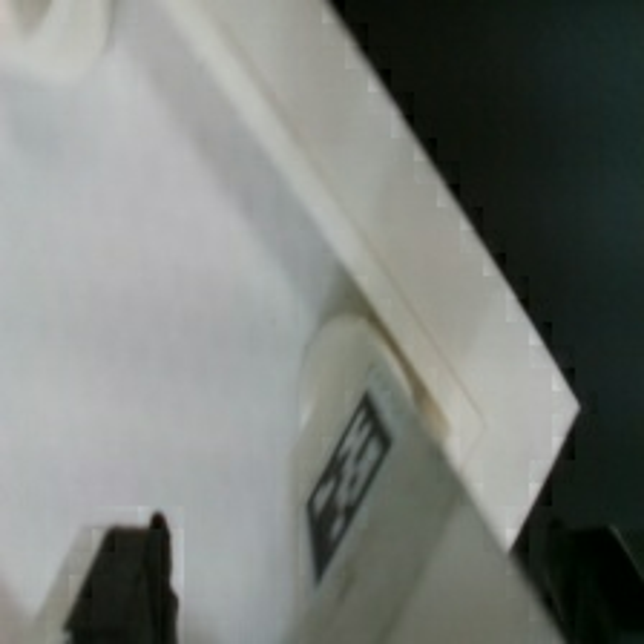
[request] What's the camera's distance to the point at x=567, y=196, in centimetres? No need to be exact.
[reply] 15 centimetres
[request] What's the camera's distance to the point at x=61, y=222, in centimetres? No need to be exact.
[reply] 14 centimetres
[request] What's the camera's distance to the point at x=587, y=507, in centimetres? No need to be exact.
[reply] 16 centimetres
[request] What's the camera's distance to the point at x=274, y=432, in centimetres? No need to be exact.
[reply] 15 centimetres
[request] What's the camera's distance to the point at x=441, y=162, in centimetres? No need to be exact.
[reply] 15 centimetres
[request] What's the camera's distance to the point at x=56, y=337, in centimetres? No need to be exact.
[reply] 14 centimetres
